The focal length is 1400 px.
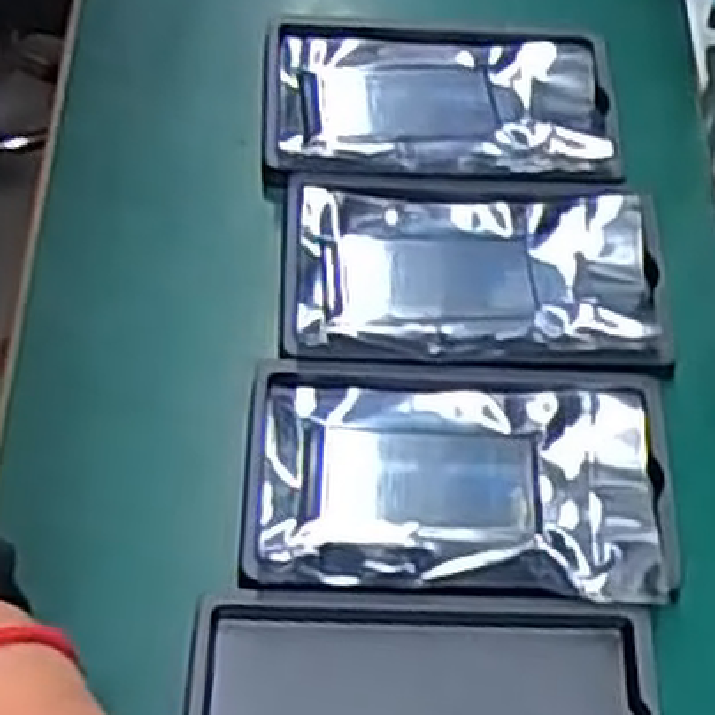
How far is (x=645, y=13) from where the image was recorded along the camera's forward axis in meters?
0.682

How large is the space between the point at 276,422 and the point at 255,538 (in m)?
0.051

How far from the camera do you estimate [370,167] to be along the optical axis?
600 millimetres

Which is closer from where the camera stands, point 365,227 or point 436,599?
point 436,599

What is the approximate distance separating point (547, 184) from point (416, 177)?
0.186ft

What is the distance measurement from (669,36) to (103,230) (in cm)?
29.7

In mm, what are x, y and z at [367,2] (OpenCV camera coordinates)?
(4, -166, 650)

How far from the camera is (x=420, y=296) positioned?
1.866ft

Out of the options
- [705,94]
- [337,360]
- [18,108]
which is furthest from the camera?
[18,108]

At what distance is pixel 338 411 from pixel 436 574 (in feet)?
0.262

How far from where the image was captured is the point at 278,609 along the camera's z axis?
495 mm

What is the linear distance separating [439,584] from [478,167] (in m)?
0.196

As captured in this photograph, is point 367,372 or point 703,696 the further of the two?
point 367,372

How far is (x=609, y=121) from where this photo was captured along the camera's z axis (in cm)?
62.6

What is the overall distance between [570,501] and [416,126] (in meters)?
0.189

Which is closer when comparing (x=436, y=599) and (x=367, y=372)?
(x=436, y=599)

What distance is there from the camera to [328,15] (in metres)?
0.642

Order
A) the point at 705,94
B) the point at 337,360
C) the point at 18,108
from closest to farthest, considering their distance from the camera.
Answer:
the point at 337,360, the point at 705,94, the point at 18,108

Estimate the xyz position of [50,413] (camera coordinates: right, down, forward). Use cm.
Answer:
(-11.2, 2.0, 52.7)

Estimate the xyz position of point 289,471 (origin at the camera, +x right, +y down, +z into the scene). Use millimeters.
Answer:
(-25, 42, 529)

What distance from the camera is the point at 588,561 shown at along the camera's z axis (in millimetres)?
508

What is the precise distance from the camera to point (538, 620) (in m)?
0.500

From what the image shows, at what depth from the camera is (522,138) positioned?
61.7 cm
